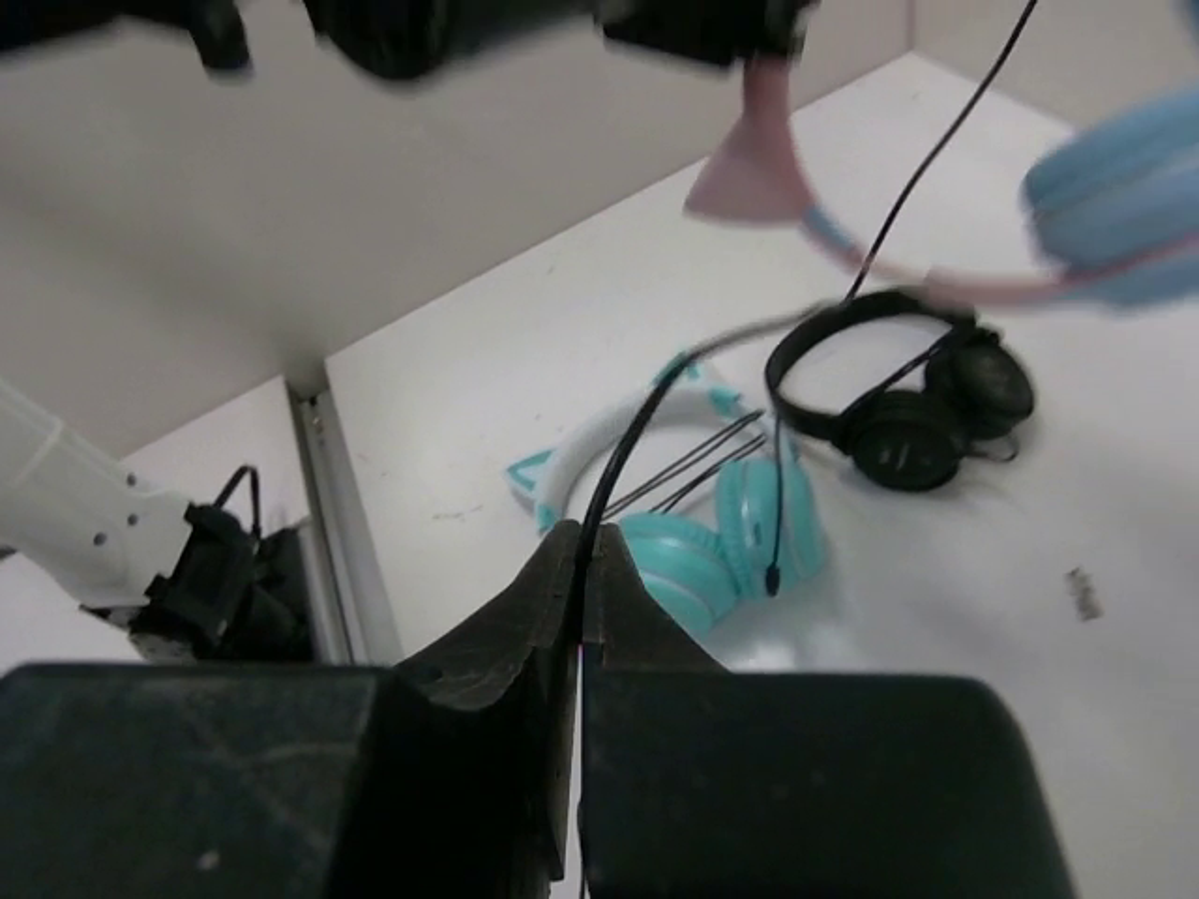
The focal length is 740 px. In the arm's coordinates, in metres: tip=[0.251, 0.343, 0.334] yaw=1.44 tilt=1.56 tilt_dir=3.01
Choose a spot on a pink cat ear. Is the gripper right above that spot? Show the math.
Pink cat ear: at (752, 182)
Spot straight below the gripper: (757, 847)
Gap right in the picture ~ 0.048 m
Gap up in the picture ~ 0.171 m
Picture right, in the arm's axes = (cos(yaw), sin(yaw)) = (cos(1.44), sin(1.44)) = (0.130, 0.991)
Picture up, in the arm's axes = (-sin(yaw), cos(yaw)) = (-0.991, 0.130)
Move = gap right * picture right + gap up * picture up = 0.048 * (0.130, 0.991) + 0.171 * (-0.991, 0.130) = (-0.163, 0.070) m
New position = tip + move = (0.251, 0.343) + (-0.163, 0.070) = (0.088, 0.413) m
Length of the move = sqrt((-0.163)**2 + 0.070**2) = 0.177 m
Lined up (within 0.02 m)? 0.177 >= 0.02, so no
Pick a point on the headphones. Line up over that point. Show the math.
Headphones: at (909, 439)
Spot straight below the gripper: (757, 847)
Gap right in the picture ~ 0.121 m
Gap up in the picture ~ 0.206 m
Picture right, in the arm's axes = (cos(yaw), sin(yaw)) = (cos(1.44), sin(1.44)) = (0.130, 0.991)
Picture up, in the arm's axes = (-sin(yaw), cos(yaw)) = (-0.991, 0.130)
Move = gap right * picture right + gap up * picture up = 0.121 * (0.130, 0.991) + 0.206 * (-0.991, 0.130) = (-0.188, 0.147) m
New position = tip + move = (0.251, 0.343) + (-0.188, 0.147) = (0.063, 0.490) m
Length of the move = sqrt((-0.188)**2 + 0.147**2) = 0.239 m
Already lined up (within 0.02 m)? 0.239 >= 0.02, so no
